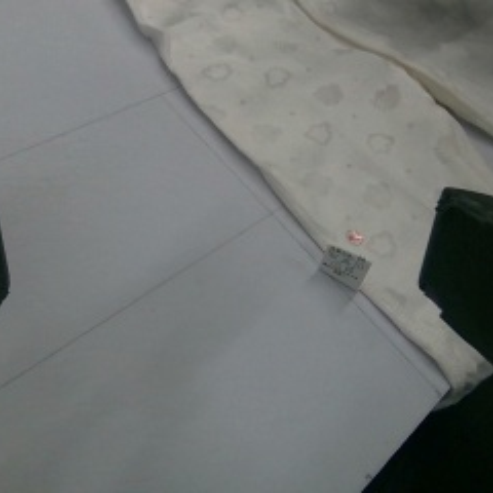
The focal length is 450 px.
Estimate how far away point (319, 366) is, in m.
0.182
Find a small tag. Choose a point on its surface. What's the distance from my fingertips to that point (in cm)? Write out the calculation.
Where the fingertips would meet: at (202, 227), depth: about 10.8 cm
Small tag: at (344, 268), depth: about 19.5 cm
Forward = object depth - fingertip depth = 19.5 - 10.8 = 8.7 cm
Right of the fingertips: about 6.6 cm
Down from the fingertips: about 1.4 cm
Total distance = sqrt(forward^2 + right^2 + down^2) = sqrt(8.7^2 + 6.6^2 + 1.4^2) = 11.0 cm
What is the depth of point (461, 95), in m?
0.270
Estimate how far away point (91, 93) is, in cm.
23.8
